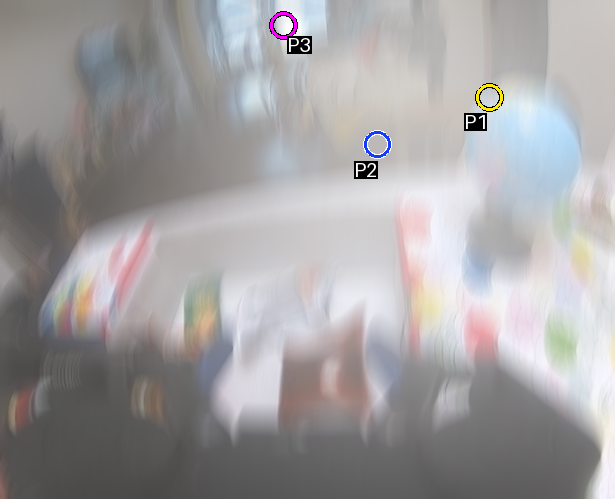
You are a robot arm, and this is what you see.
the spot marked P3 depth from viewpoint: 3.62 metres.
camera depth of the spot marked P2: 1.97 metres.
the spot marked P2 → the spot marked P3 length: 3.16 metres.
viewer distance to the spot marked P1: 0.24 metres.
